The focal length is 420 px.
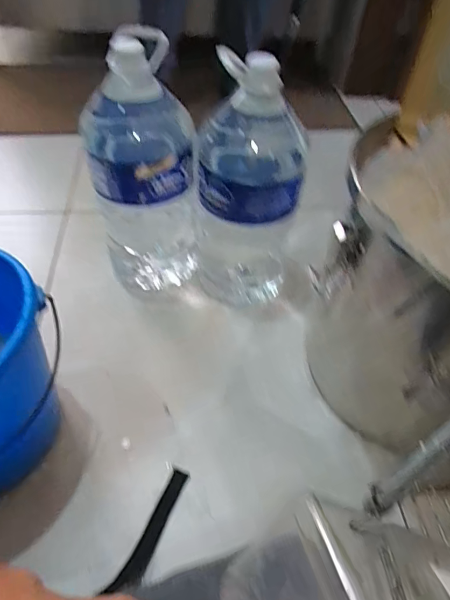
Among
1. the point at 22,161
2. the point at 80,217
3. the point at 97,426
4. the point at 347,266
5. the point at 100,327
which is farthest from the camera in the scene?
the point at 22,161

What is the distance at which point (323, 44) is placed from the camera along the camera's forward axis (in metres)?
1.258

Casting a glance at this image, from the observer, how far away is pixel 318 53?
1.279 meters

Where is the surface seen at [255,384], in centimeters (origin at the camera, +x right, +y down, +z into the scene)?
(4.9, 13.7, 67.8)

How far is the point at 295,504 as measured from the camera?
0.570 meters

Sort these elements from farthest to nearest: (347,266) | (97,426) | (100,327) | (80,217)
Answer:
(80,217), (100,327), (97,426), (347,266)

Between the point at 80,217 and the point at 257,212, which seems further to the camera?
the point at 80,217

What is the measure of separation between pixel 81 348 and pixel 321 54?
114.9 cm

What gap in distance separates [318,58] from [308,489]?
1.243 m

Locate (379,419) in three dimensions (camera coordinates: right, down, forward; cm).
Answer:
(22.9, 17.7, 62.1)

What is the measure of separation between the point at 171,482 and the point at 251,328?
11.31 inches

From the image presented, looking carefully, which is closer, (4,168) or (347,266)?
(347,266)

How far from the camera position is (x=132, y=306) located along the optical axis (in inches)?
30.79

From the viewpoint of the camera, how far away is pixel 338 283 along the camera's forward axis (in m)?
0.534

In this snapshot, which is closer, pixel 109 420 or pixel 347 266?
pixel 347 266

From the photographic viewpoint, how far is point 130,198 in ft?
2.114

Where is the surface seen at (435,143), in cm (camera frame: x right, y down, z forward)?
(20.0, -14.8, 39.8)

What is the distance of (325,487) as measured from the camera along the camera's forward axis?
58.0 centimetres

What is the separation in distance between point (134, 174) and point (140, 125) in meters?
0.159

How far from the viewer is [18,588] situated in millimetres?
286

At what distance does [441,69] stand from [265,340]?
45.4 centimetres

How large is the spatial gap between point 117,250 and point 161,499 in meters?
0.442

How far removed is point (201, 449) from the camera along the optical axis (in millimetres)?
610
